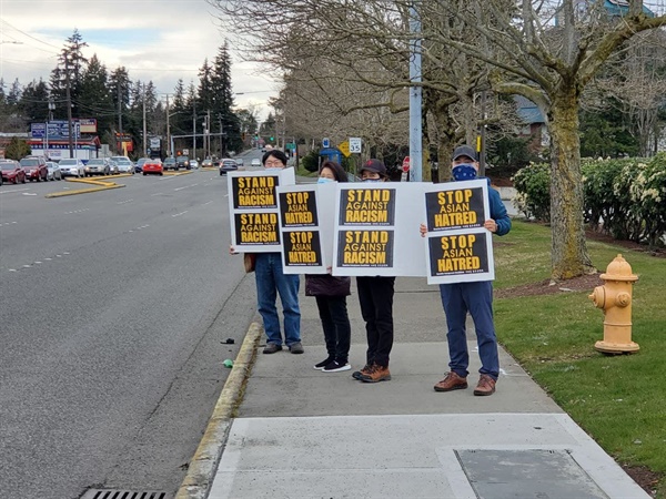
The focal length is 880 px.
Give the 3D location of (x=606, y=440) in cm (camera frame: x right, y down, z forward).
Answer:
(174, 122, 561)

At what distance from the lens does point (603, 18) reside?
13.6 meters

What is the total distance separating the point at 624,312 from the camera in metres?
7.55

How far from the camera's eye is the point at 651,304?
402 inches

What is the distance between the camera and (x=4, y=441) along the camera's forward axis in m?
6.04

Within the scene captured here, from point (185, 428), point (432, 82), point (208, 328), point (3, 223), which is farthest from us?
point (3, 223)

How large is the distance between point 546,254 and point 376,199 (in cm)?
1051

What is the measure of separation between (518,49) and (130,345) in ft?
22.1

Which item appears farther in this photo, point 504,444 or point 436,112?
point 436,112

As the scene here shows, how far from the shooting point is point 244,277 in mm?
15352

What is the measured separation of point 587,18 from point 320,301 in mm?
8628

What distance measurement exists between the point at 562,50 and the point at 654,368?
8.19m

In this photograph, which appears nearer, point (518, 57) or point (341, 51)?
point (518, 57)

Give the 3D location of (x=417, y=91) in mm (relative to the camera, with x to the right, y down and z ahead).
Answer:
(1681, -3131, 17453)

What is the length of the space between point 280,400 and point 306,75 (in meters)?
17.0

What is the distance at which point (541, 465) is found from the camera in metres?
5.18

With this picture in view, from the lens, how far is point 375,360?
7402mm

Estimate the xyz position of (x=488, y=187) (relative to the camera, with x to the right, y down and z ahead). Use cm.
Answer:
(122, -48, 689)

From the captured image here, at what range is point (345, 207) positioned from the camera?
752cm

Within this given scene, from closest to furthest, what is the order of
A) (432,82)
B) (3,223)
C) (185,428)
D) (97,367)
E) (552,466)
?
(552,466), (185,428), (97,367), (432,82), (3,223)

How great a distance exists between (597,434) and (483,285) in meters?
1.59

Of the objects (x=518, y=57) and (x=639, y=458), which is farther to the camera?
(x=518, y=57)

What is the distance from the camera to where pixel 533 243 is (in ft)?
65.7
